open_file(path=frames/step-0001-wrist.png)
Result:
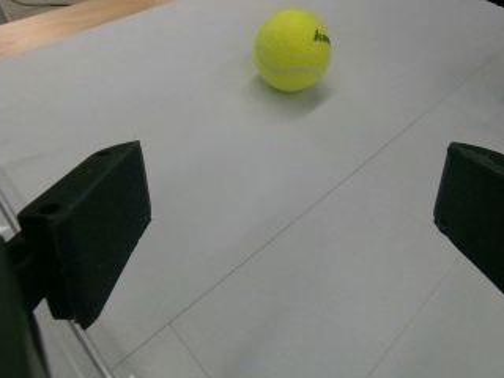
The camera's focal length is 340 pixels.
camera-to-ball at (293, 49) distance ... 0.263 m.
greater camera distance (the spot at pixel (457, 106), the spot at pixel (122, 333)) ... The spot at pixel (457, 106).
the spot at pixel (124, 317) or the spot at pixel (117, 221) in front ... The spot at pixel (117, 221).
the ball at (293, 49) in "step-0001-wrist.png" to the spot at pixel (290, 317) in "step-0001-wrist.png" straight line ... 0.194 m.
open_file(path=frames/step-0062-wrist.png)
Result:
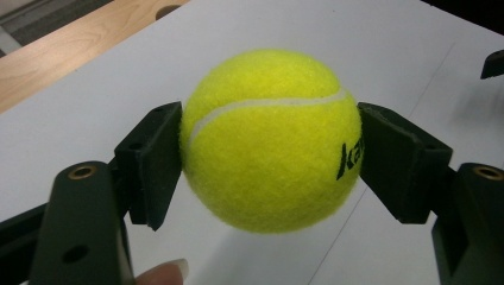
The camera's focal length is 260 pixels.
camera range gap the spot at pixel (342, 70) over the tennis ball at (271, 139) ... 0.235 m.
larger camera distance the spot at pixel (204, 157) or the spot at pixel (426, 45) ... The spot at pixel (426, 45).
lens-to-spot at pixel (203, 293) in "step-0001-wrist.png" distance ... 0.199 m.
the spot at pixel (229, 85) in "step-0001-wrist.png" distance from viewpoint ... 0.314 m.
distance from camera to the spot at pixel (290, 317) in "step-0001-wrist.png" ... 0.193 m.
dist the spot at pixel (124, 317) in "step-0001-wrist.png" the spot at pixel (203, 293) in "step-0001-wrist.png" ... 0.043 m.
